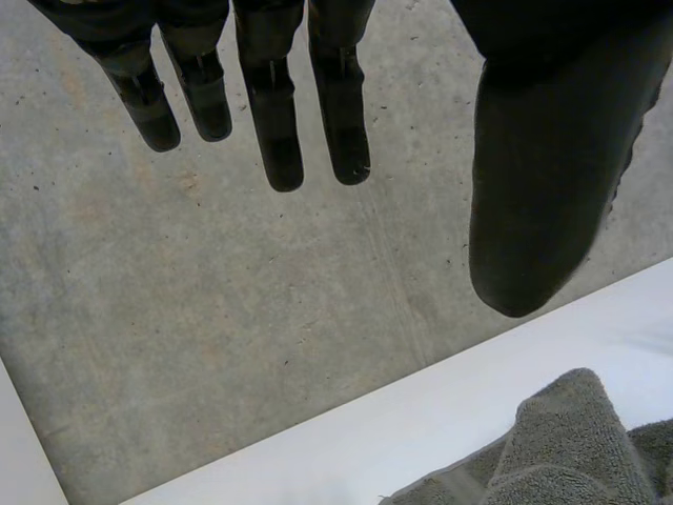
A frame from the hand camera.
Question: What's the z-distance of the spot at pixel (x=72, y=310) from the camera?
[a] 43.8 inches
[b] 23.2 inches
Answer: [b]

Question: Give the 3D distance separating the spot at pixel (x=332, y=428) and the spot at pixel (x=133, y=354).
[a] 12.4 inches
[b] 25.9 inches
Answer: [a]

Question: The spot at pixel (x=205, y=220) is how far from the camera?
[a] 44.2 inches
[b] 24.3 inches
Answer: [b]

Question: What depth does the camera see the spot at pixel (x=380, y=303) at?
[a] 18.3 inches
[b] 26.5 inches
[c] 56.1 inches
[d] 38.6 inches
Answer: [b]

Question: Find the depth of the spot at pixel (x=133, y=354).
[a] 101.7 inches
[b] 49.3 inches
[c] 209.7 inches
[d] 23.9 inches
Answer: [d]

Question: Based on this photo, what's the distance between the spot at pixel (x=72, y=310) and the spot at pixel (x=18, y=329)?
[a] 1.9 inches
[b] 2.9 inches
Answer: [b]

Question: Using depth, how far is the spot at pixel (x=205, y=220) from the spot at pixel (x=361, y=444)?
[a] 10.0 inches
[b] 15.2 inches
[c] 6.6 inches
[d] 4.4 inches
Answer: [b]

